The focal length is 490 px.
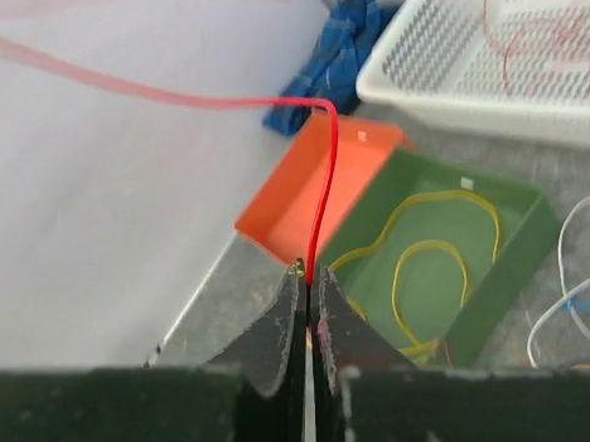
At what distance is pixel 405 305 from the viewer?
1.601ft

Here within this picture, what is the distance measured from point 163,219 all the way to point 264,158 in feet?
0.660

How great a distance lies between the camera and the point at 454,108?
0.446 meters

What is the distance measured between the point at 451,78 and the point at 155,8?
0.427 meters

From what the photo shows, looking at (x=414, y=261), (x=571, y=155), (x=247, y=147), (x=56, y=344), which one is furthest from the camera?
(x=247, y=147)

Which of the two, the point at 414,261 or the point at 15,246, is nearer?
the point at 414,261

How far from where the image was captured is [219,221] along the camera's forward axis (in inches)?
33.01

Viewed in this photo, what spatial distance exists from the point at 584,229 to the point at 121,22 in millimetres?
627

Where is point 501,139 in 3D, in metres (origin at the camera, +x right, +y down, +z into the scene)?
(0.222, -0.088, 0.517)

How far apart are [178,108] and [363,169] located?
0.309 m

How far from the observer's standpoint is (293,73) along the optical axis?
2.789ft

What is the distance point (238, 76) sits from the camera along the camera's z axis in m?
0.797

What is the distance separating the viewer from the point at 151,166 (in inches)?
29.69

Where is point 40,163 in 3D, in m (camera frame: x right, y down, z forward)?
(-0.339, -0.078, 0.670)

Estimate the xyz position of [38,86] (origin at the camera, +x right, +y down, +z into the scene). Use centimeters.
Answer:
(-33.3, -17.6, 64.8)

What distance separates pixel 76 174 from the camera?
69.7 cm

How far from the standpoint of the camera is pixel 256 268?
68.7 cm

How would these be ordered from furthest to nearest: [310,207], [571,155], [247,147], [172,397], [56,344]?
[247,147] > [56,344] > [310,207] > [571,155] > [172,397]

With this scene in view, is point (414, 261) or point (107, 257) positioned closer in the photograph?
point (414, 261)

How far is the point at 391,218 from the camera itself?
1.823 ft

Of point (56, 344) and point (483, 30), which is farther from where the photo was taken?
point (56, 344)

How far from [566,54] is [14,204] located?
69.8cm

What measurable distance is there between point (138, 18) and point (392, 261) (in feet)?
1.615
